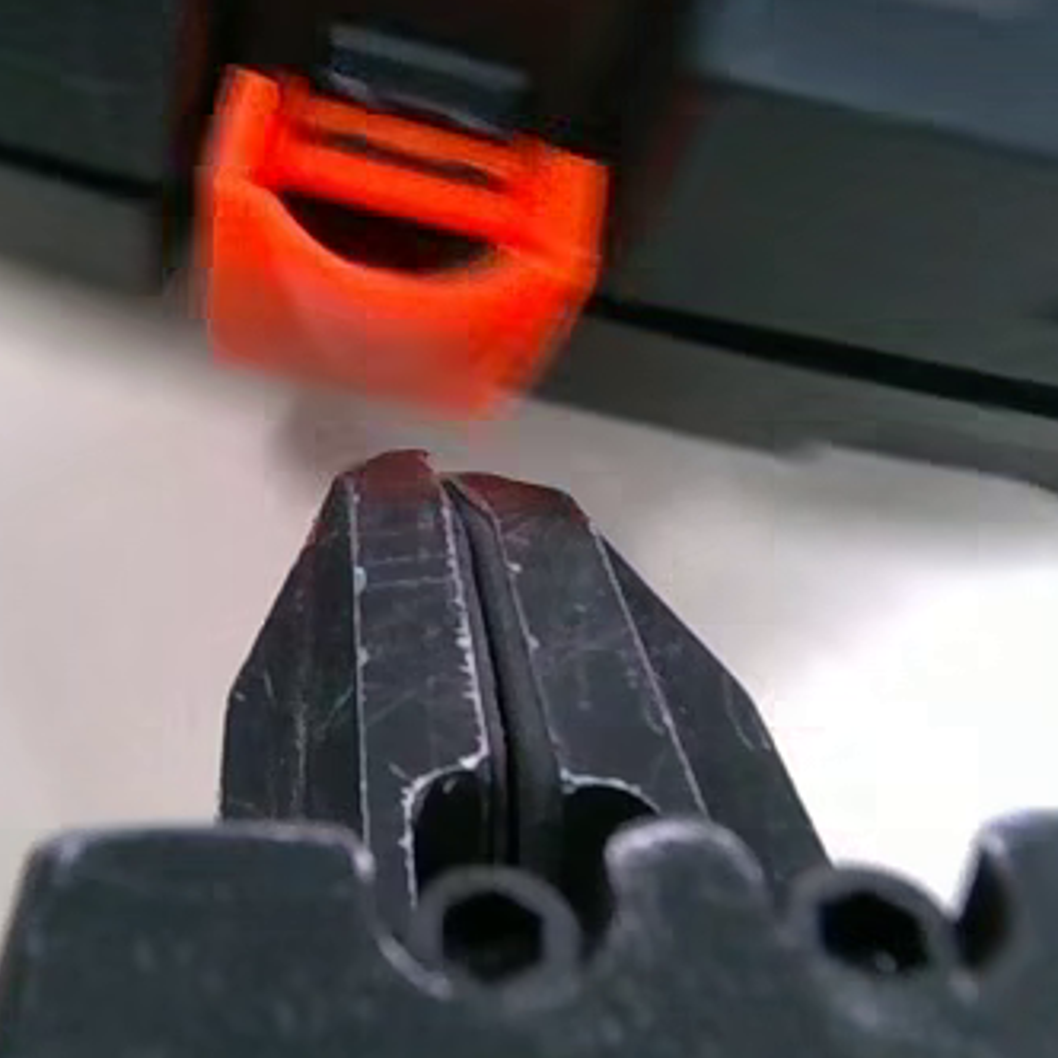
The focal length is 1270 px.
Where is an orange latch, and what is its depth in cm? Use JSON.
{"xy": [399, 275], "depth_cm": 9.4}
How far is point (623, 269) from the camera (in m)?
0.106
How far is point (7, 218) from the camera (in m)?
0.122
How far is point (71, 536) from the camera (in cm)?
12.4
